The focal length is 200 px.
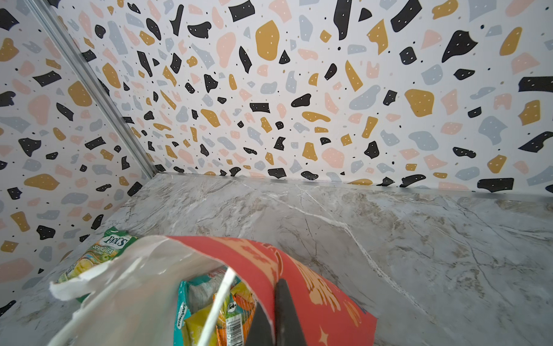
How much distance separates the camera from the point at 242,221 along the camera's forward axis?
0.504 metres

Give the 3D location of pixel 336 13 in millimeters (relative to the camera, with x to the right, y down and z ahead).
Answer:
(106, -264, 363)

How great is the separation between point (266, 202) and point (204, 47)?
0.377 m

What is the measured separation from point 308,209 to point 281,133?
19.7cm

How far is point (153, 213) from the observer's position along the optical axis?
60.4 cm

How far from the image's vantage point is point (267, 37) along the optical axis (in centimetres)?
41.9

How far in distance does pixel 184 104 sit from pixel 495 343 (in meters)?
0.740

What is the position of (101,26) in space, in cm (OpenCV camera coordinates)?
(-44.4, -34.7, 51.5)

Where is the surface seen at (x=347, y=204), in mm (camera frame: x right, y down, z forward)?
(166, 70, 479)

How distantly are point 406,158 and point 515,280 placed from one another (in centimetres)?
25.0

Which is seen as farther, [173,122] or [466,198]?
[173,122]

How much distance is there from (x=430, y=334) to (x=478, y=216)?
0.247m

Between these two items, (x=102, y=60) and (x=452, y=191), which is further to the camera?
(x=102, y=60)

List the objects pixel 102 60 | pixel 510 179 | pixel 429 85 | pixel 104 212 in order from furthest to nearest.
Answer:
pixel 104 212 > pixel 102 60 > pixel 510 179 > pixel 429 85

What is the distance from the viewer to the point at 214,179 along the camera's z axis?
0.665 m

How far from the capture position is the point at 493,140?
39.3 cm

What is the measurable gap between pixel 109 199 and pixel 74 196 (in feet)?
0.311

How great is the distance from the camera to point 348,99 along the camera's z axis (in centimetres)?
43.9

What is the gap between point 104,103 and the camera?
648mm

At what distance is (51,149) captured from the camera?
559mm

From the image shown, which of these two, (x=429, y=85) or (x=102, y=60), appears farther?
(x=102, y=60)

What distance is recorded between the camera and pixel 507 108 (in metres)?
0.360

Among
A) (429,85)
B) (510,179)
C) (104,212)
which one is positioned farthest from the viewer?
(104,212)
